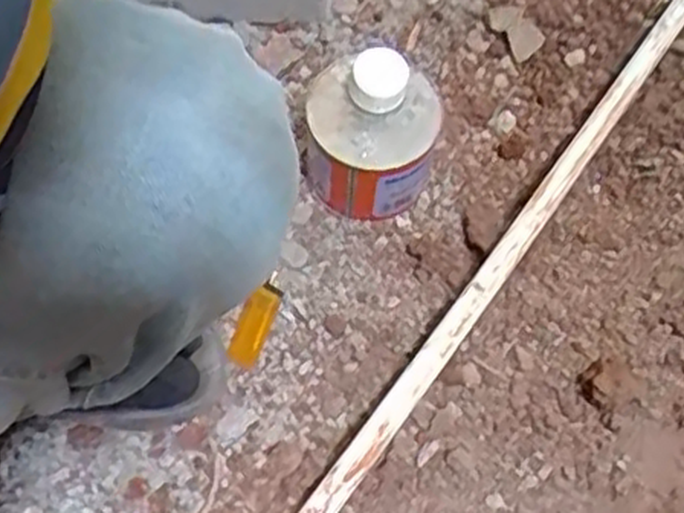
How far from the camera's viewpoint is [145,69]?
0.249 metres

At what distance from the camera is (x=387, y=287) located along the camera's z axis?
2.175ft

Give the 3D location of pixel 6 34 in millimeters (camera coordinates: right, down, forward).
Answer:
(-77, -51, 197)

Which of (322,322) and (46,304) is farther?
(322,322)

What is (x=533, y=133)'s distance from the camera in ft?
2.329

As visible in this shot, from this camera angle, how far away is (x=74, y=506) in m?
0.586

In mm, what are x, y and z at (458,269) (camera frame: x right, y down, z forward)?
(88, 10, 659)

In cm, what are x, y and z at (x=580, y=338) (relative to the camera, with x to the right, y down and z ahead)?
(17.3, 5.9, 63.2)

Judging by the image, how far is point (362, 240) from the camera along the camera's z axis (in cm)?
68.3

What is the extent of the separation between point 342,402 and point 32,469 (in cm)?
22.0

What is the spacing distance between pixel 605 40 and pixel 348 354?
344 mm

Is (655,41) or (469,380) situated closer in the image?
(469,380)

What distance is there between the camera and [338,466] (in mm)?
563

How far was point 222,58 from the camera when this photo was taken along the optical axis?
273 mm

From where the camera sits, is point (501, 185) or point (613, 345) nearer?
point (613, 345)

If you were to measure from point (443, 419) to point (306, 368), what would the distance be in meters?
0.106

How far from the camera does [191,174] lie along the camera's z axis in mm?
242

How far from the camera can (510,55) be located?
0.735 meters

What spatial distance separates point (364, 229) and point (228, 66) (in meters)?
0.416

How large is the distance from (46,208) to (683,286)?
1.756 feet

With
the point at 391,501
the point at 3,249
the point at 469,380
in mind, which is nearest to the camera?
the point at 3,249

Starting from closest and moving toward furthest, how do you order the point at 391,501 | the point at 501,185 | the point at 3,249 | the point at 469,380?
the point at 3,249 → the point at 391,501 → the point at 469,380 → the point at 501,185

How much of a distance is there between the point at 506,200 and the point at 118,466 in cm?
35.3
